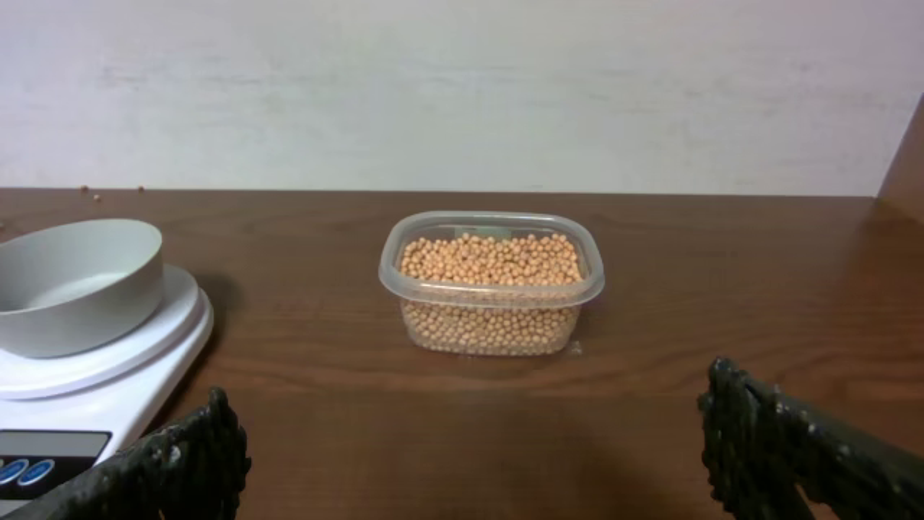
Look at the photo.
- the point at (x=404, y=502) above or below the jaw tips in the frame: below
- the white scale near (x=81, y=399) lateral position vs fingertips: left 233 millimeters
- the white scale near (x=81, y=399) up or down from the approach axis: down
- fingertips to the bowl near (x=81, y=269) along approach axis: 248 millimeters
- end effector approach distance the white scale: 151 millimeters
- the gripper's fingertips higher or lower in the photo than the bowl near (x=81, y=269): lower
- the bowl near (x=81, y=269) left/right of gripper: left
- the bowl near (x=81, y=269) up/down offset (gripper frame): down 86 millimeters
